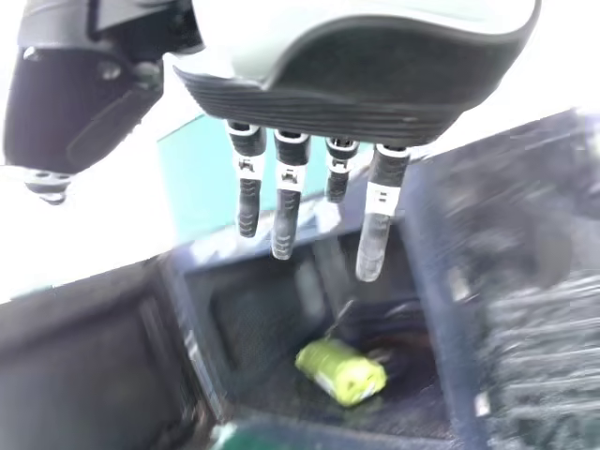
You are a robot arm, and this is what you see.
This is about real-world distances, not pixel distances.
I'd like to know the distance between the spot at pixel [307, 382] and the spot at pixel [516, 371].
31.8 centimetres.
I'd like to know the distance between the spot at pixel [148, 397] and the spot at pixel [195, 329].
11.1 centimetres.
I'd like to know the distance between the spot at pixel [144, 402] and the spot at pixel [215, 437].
12.0 centimetres.
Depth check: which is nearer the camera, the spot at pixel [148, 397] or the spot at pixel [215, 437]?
The spot at pixel [148, 397].
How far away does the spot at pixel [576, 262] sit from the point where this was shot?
13.5 centimetres.
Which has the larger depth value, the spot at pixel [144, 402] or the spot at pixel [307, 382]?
The spot at pixel [307, 382].
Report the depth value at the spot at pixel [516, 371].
15.7 centimetres.
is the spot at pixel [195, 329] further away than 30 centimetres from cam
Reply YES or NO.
YES.
